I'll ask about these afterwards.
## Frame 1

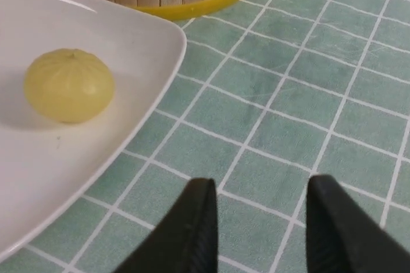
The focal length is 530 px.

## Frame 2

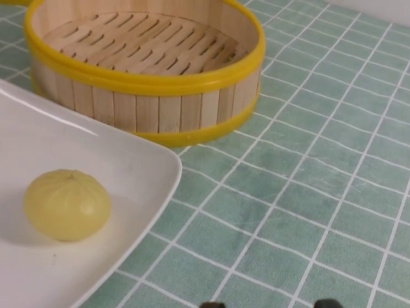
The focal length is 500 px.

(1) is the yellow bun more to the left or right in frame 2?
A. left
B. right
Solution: A. left
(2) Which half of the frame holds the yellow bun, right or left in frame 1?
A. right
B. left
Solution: B. left
